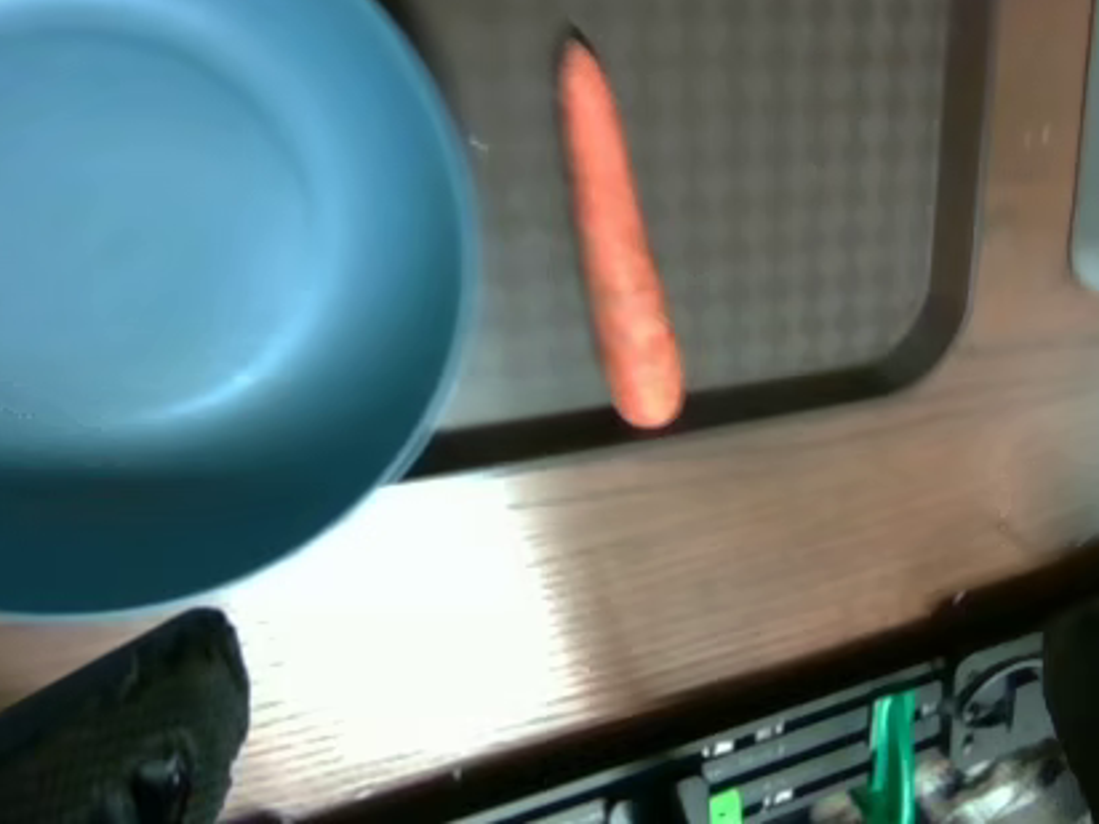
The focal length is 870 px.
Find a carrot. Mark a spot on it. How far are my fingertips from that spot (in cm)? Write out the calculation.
Where the fingertips would meet: at (627, 651), depth: about 9.5 cm
Carrot: at (628, 305), depth: about 29.3 cm
Ahead = object depth - fingertip depth = 29.3 - 9.5 = 19.8 cm
Right of the fingertips: about -0.2 cm
Down from the fingertips: about -4.7 cm
Distance = sqrt(ahead^2 + right^2 + down^2) = sqrt(19.8^2 + (-0.2)^2 + (-4.7)^2) = 20.4 cm
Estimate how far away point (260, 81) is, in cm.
25.9
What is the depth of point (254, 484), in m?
0.27
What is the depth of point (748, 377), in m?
0.35
